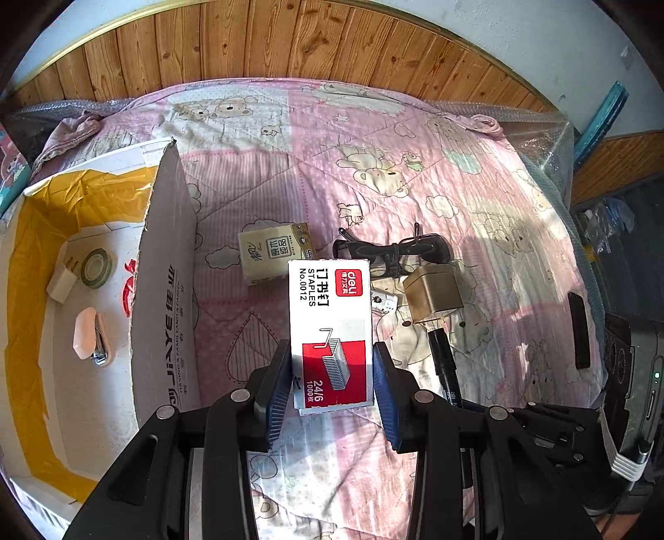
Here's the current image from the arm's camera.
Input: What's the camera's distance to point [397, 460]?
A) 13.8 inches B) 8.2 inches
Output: B
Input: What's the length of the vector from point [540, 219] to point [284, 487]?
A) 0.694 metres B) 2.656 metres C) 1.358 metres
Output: A
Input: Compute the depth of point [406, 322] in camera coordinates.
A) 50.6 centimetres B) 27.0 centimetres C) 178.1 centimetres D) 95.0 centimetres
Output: B
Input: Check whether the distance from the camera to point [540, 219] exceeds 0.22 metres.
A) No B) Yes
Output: B
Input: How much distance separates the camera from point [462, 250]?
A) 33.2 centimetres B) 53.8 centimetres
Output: A
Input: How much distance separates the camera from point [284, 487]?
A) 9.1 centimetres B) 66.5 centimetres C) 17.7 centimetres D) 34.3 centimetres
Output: C
